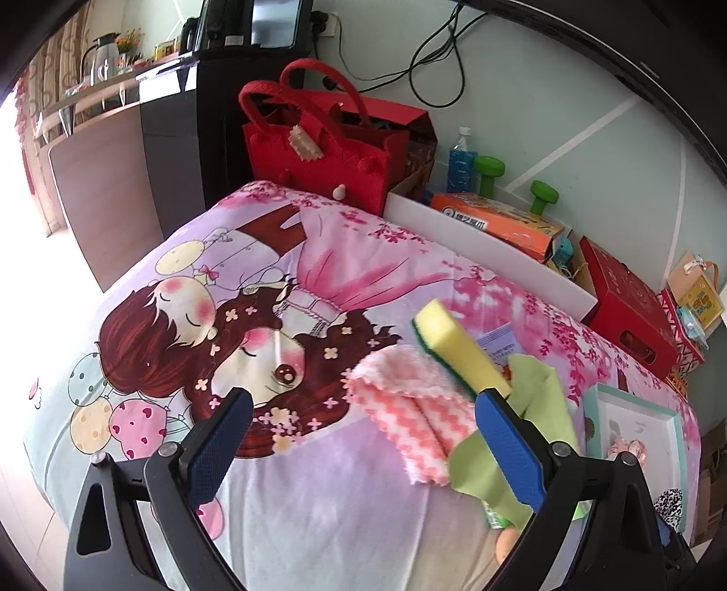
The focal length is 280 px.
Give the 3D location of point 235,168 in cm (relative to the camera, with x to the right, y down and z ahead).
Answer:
(-27.5, -31.2, 50.4)

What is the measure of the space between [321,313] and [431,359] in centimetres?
12.4

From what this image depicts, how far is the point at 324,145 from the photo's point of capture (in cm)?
38.8

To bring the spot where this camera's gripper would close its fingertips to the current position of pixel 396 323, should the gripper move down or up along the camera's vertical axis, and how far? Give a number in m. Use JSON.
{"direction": "up", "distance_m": 0.023}

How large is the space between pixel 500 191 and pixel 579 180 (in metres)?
0.22

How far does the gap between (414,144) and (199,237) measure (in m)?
0.48

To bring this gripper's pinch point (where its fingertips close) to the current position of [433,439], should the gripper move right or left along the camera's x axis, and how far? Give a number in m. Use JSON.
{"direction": "right", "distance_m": 0.055}

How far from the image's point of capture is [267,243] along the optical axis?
1.091 ft

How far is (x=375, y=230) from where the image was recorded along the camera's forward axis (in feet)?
1.34

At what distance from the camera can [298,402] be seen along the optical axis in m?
0.22

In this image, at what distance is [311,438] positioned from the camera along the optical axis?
0.20 metres

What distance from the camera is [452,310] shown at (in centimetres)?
32.1

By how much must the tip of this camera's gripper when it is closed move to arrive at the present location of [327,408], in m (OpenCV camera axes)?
(-0.029, 0.045, 0.092)

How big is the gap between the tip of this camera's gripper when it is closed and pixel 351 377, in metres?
0.08

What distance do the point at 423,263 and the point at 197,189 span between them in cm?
48.2

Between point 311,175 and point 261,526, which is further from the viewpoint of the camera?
point 311,175

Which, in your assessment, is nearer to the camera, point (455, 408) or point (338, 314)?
point (455, 408)

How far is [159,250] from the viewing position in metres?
0.29

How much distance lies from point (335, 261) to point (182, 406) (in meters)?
0.24

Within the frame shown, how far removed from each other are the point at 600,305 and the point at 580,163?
353 mm

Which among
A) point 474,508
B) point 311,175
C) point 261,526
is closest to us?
point 261,526

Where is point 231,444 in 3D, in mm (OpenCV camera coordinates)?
(-46, 47, 83)

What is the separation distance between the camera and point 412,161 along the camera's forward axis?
1.614 feet

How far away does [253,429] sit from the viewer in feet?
0.65

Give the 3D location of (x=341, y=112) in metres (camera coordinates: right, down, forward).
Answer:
(-0.035, -0.335, 0.380)

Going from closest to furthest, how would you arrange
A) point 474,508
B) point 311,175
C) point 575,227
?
point 474,508 < point 311,175 < point 575,227

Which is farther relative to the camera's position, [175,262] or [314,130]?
[314,130]
